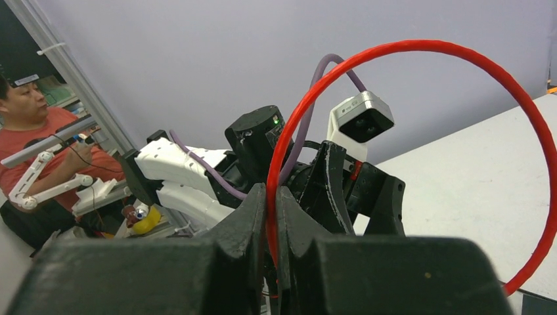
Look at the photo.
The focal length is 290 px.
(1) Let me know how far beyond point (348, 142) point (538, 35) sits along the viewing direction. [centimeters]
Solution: 40.8
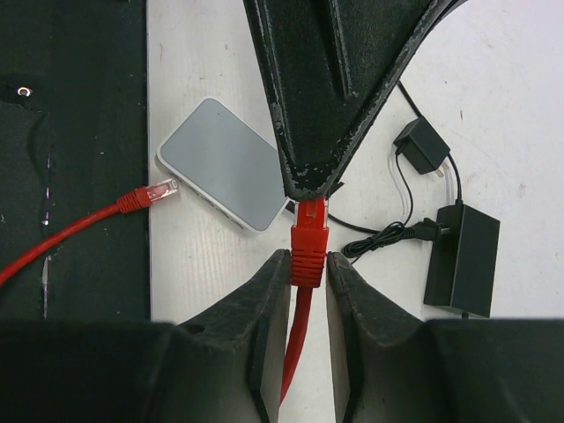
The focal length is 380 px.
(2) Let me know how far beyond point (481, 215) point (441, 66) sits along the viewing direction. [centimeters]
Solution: 6.1
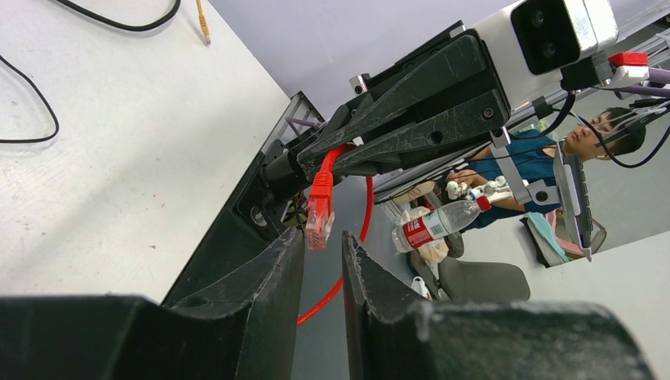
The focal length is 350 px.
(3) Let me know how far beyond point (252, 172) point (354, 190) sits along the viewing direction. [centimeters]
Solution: 25.5
